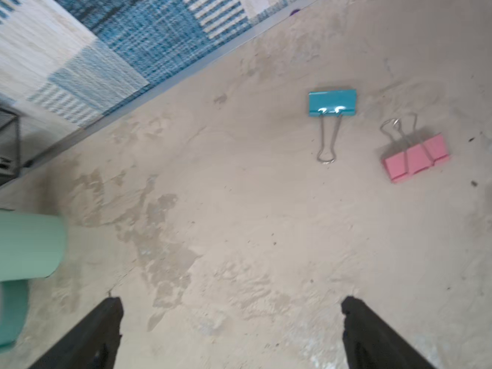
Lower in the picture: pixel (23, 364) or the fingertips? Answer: Pixel (23, 364)
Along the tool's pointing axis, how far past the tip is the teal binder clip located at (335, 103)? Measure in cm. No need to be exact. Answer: 23 cm
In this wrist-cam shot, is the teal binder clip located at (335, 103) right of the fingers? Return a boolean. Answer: True
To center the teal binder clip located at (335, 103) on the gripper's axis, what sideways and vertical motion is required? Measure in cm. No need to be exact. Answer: 12 cm to the right / 3 cm up
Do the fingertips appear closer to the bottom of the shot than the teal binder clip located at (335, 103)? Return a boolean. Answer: True
